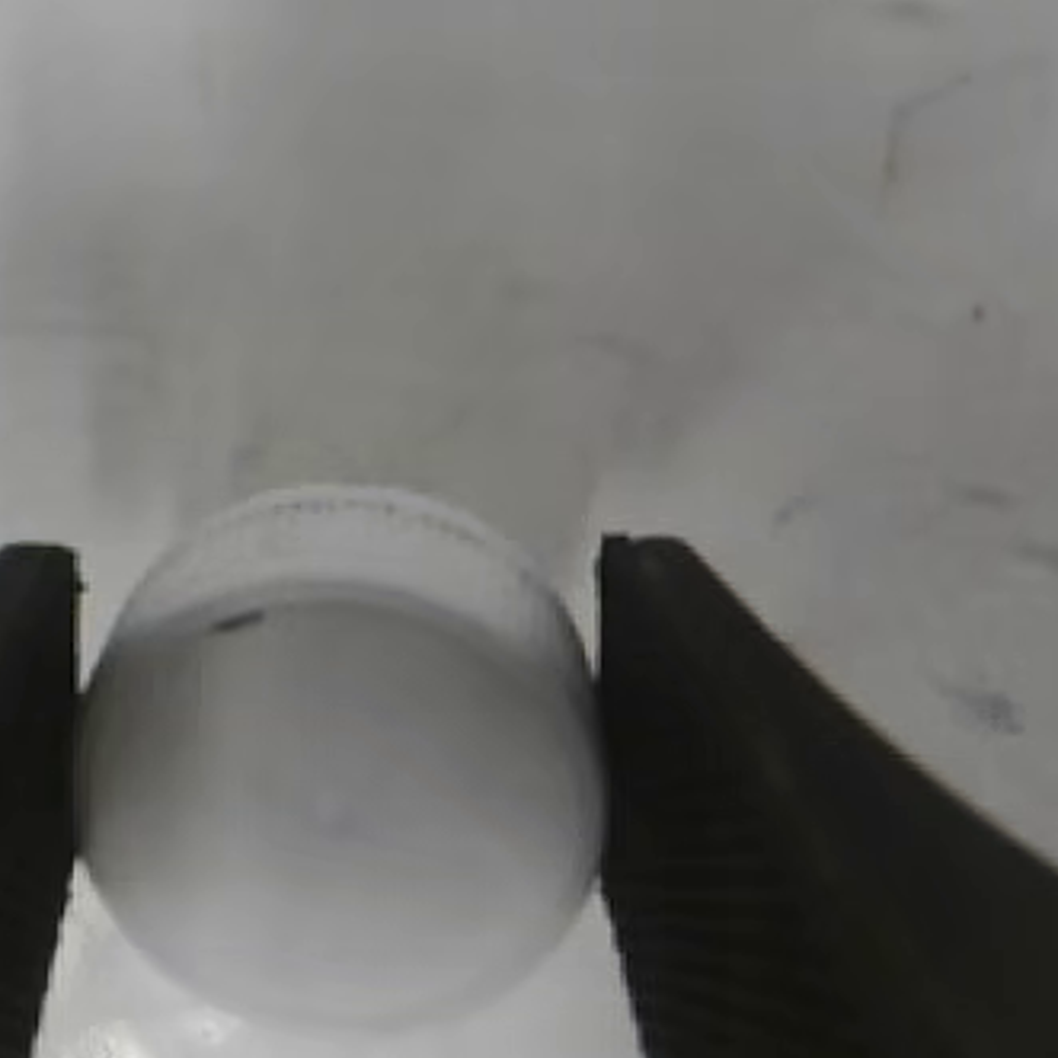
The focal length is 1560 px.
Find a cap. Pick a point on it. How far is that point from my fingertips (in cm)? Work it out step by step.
Where the fingertips would meet: pixel (343, 658), depth ≈ 12.1 cm
Cap: pixel (340, 810), depth ≈ 10.7 cm
Forward = object depth − fingertip depth = 10.7 − 12.1 = -1.4 cm
Right of the fingertips ≈ 0.0 cm
Down from the fingertips ≈ 0.7 cm
Total distance = √(forward² + right² + down²) = √((-1.4)² + 0.0² + 0.7²) = 1.6 cm
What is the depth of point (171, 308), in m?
0.131
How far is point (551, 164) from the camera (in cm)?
12.8
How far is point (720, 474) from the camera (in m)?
0.134
